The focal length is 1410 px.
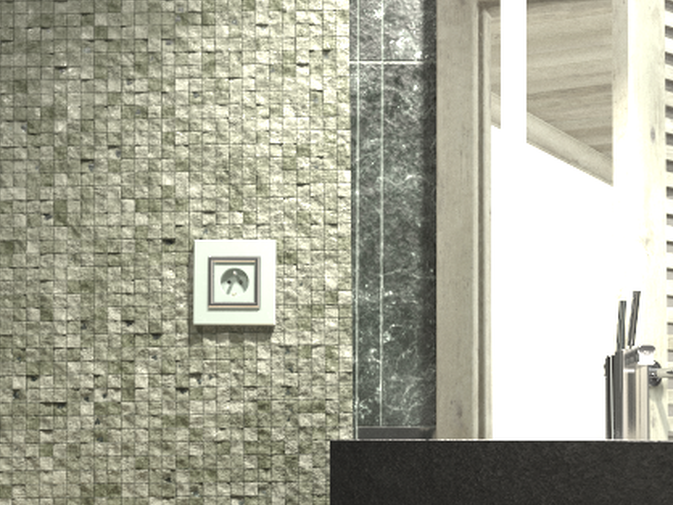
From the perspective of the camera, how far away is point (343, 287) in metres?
2.12

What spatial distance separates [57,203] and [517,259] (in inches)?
27.6

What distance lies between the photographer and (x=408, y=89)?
2163 millimetres

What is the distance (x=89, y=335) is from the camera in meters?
2.14

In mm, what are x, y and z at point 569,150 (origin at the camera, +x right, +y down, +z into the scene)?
(346, -150, 2087)

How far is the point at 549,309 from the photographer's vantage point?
6.75 feet

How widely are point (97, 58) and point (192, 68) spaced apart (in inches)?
5.7

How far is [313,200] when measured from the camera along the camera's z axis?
215cm

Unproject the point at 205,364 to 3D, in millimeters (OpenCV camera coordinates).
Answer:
(-196, 169, 2121)

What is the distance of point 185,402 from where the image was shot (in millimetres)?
2115

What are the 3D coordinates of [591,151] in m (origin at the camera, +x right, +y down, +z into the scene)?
(0.38, -0.15, 2.09)

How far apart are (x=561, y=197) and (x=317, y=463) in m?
0.54

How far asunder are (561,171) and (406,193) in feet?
0.77

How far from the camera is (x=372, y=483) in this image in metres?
1.47

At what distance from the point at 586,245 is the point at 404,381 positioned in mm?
339

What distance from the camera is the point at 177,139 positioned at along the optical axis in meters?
2.17

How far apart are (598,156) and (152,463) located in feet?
2.65

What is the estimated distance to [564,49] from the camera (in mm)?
2110
